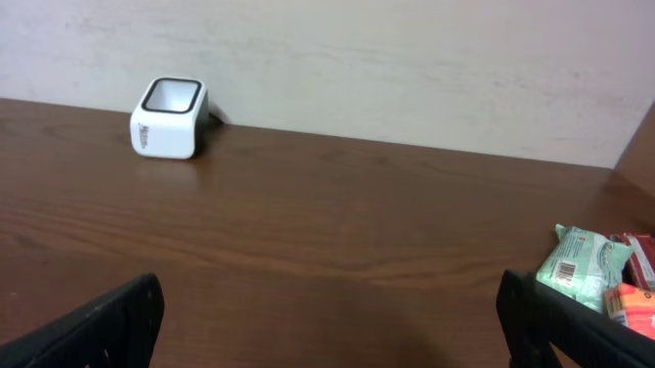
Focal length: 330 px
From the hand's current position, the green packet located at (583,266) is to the right.
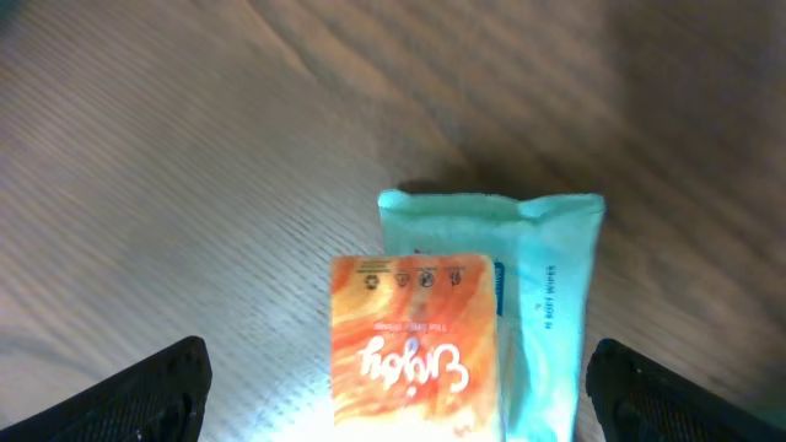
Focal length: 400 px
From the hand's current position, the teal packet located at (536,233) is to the right.
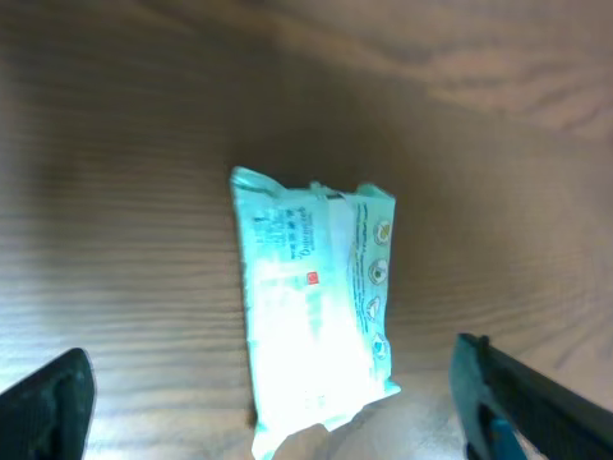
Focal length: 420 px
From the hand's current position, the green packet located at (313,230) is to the right.
